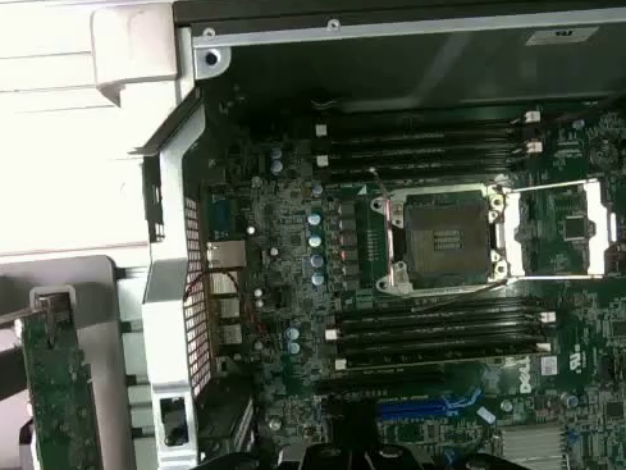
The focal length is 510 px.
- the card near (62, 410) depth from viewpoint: 0.306 m
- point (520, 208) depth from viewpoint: 0.338 m
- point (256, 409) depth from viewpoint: 0.346 m
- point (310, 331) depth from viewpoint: 0.347 m
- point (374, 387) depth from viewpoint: 0.344 m
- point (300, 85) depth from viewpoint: 0.290 m
